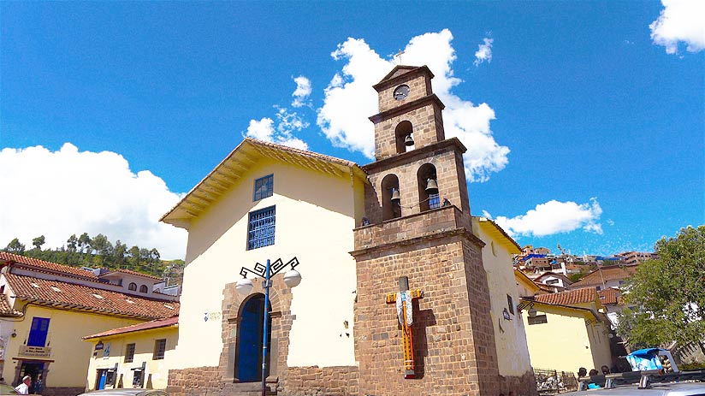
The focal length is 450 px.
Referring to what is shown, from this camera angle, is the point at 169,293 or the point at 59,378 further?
the point at 169,293

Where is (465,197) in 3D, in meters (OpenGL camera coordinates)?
(3.56, 0.03, -14.22)

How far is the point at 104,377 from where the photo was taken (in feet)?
71.1

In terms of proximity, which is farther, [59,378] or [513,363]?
[59,378]

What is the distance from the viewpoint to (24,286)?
978 inches

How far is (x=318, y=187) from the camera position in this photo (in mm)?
16484

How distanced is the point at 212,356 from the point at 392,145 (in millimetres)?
10085

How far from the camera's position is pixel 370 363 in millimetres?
13031

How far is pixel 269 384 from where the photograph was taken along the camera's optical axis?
48.4 feet

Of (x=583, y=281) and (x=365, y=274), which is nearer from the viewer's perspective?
(x=365, y=274)

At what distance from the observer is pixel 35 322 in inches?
940

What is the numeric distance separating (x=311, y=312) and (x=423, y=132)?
706 centimetres

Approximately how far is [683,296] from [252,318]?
20701 millimetres

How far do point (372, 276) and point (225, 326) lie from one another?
637cm

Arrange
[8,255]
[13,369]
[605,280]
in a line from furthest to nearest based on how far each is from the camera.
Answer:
[605,280]
[8,255]
[13,369]

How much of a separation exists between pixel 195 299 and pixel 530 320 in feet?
59.2

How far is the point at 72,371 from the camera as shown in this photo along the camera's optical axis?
24.7 meters

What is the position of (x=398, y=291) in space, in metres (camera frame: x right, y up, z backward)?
(1.35, -2.75, -13.35)

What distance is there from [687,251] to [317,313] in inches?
769

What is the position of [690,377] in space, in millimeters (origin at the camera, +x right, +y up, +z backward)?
(5876, -3128, -7875)

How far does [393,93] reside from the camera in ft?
53.5

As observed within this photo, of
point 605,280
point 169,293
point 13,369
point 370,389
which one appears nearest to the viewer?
point 370,389

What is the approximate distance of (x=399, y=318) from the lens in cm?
1277
